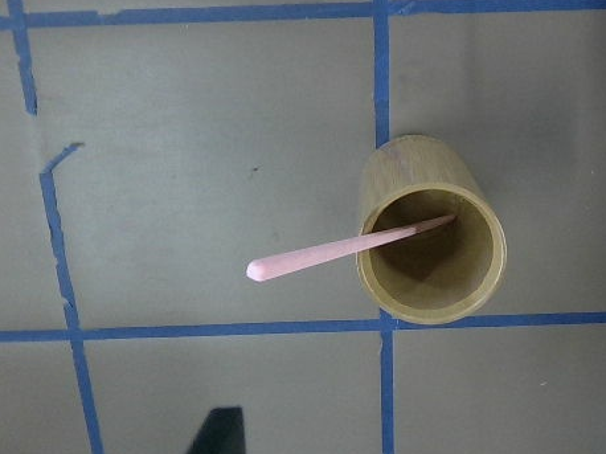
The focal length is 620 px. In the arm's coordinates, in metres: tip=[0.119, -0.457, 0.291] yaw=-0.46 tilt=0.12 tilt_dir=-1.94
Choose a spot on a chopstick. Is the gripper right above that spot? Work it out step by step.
Chopstick: pixel (339, 250)
Where the gripper would land: (394, 181)
Gap right in the picture ≈ -0.031 m
Gap up in the picture ≈ 0.001 m
Picture right, in the arm's axes = (cos(yaw), sin(yaw)) = (cos(-0.46), sin(-0.46)) = (0.896, -0.444)
Picture up, in the arm's axes = (-sin(yaw), cos(yaw)) = (0.444, 0.896)
Move = gap right × picture right + gap up × picture up = -0.031 × (0.896, -0.444) + 0.001 × (0.444, 0.896) = (-0.027, 0.015) m
Goal = tip + move = (0.119, -0.457) + (-0.027, 0.015) = (0.092, -0.442) m
Length of the move = √((-0.027)² + 0.015²) = 0.031 m
Lined up (within 0.02 m)? 0.031 ≥ 0.02, so no
